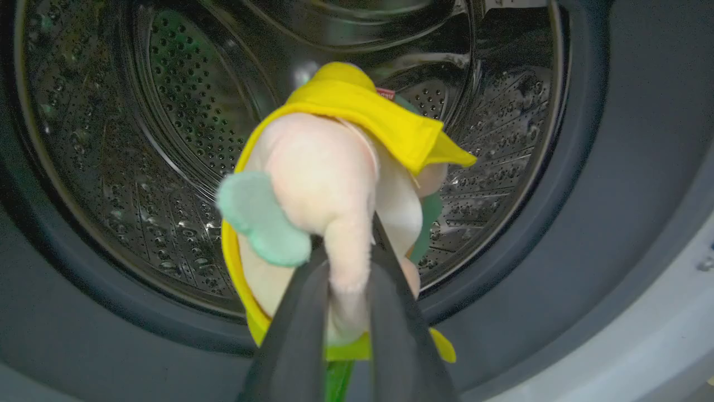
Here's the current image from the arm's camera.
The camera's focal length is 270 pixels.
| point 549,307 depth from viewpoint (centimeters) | 14.5 |
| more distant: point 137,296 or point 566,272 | point 137,296 |
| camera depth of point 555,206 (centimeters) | 15.2 |
